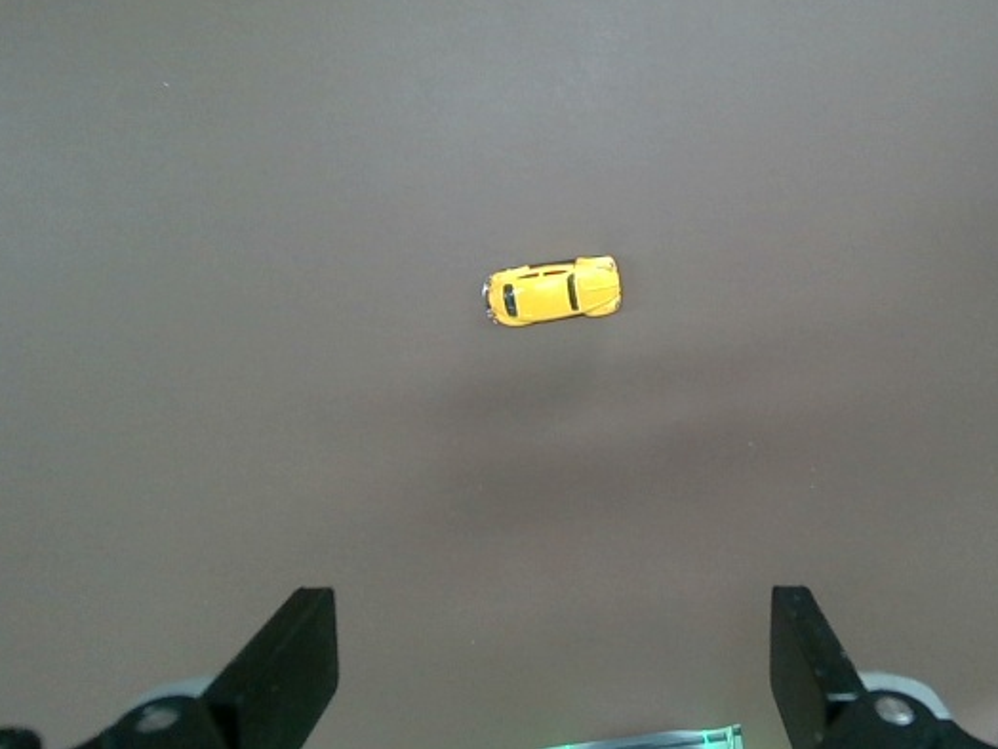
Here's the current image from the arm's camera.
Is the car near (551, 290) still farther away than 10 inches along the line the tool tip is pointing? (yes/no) Yes.
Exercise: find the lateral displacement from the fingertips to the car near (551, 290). Left 0.030 meters.
